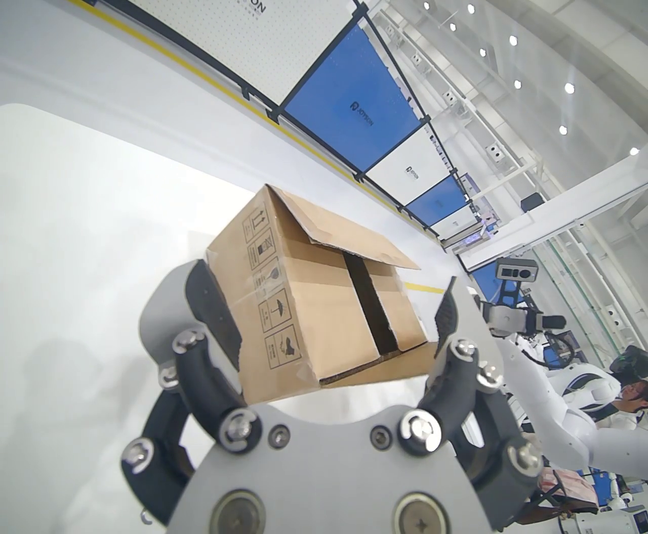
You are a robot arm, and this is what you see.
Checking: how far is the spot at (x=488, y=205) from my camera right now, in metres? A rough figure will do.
5.7 m.

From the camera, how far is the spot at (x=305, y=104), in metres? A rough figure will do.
2.3 m.

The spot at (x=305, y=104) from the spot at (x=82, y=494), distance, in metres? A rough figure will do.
2.8 m.

